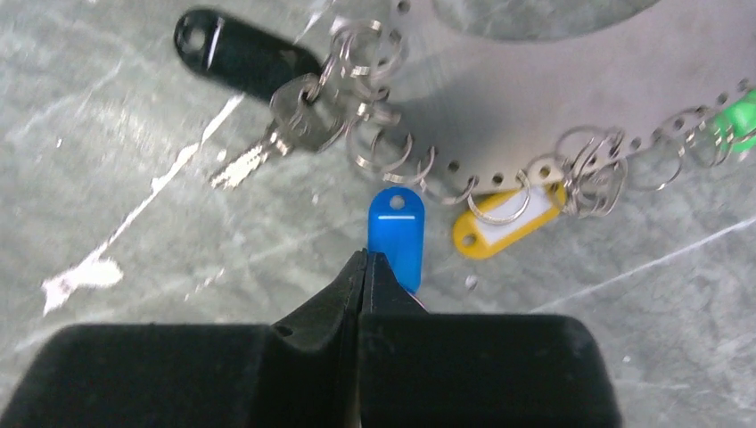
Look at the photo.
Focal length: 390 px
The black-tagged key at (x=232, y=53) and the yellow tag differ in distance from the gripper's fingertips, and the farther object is the black-tagged key.
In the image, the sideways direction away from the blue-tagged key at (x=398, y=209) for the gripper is left.
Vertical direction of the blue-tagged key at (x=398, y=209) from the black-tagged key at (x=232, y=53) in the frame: down
